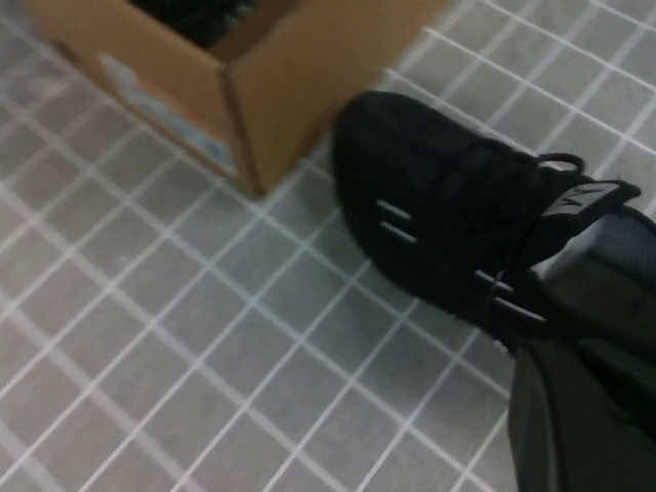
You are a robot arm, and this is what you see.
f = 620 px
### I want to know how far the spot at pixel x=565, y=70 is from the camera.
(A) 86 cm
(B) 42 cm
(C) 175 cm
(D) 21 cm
B

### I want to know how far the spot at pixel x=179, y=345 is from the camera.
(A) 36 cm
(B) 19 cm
A

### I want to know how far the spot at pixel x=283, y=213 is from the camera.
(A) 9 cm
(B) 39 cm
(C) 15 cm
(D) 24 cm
B

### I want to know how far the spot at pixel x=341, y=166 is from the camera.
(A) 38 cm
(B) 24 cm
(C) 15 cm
A

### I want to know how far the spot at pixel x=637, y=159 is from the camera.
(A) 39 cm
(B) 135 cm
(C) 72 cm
A

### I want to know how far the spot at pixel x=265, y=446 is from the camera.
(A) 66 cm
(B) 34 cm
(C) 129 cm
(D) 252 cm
B

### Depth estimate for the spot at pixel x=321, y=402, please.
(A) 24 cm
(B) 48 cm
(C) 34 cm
C

